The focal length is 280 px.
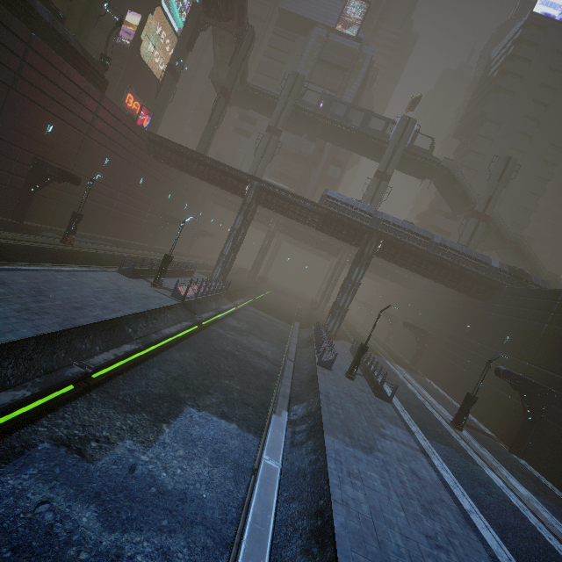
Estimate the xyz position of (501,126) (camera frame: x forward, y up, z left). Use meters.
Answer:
(50.59, 27.91, -39.76)

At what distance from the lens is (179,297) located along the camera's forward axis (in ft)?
63.7

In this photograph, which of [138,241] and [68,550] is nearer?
[68,550]

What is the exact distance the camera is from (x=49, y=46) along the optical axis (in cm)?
1886

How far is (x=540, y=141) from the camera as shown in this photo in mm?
50094

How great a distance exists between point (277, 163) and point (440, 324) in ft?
129

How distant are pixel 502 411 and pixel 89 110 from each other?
40369 mm

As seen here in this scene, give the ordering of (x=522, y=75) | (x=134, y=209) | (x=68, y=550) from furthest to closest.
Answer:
(x=522, y=75) > (x=134, y=209) > (x=68, y=550)

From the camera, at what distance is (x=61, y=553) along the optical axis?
16.4 feet

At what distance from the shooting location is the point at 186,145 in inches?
2653

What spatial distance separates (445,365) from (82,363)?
1289 inches

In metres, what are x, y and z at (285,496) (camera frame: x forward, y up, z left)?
(8.23, -6.32, -0.14)

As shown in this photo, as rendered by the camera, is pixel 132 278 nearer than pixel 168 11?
Yes

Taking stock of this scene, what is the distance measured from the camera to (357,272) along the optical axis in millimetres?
31609

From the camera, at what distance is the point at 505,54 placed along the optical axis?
53.8 meters

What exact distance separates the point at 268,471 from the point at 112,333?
28.5 feet

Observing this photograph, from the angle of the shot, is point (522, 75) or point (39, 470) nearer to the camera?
point (39, 470)

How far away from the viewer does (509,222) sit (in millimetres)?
50875

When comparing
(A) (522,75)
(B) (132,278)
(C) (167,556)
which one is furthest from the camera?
(A) (522,75)

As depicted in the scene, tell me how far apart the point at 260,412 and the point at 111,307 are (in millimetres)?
8481

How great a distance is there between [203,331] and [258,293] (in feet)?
76.3

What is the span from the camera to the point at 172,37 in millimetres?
40531

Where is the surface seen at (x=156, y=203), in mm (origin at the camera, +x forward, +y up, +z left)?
(36625, 10129, 16195)
